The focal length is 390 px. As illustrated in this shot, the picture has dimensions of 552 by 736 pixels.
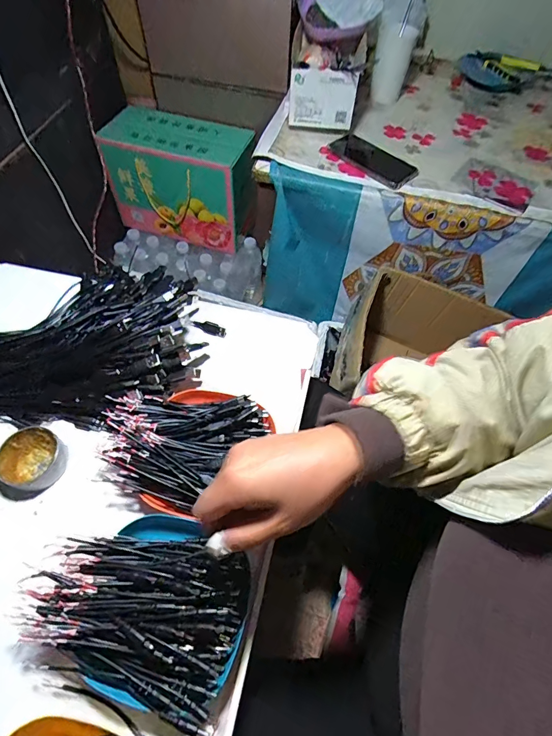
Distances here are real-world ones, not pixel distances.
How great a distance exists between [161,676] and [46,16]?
0.961 metres

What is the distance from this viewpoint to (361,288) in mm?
860

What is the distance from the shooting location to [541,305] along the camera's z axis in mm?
787

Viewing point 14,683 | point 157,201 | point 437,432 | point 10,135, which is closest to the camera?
point 437,432

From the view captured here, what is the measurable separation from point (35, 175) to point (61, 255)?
14.9cm

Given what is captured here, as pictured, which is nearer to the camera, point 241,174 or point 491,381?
point 491,381

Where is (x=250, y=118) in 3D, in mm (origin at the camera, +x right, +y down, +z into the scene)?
(-58, -561, 879)

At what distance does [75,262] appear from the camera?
33.25 inches

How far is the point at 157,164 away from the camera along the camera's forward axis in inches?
33.33

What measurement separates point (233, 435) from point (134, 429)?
102mm

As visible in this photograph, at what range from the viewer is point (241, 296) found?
44.23 inches

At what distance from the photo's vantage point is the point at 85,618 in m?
0.319

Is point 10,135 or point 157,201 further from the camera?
point 157,201

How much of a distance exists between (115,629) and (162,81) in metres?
1.022

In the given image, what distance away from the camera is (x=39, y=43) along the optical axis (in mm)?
676

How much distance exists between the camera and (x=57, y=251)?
79.3 centimetres

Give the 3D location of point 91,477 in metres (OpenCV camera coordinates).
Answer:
(-0.201, 0.119, 0.426)

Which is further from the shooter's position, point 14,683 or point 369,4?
point 369,4

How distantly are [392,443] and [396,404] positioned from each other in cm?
3.3

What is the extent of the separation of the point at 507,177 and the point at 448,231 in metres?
0.157

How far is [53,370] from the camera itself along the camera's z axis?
45.9cm

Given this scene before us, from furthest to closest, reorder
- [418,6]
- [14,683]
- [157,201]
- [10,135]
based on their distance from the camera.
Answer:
1. [157,201]
2. [418,6]
3. [10,135]
4. [14,683]

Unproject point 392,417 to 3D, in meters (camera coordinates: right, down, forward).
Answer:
(0.089, 0.038, 0.300)
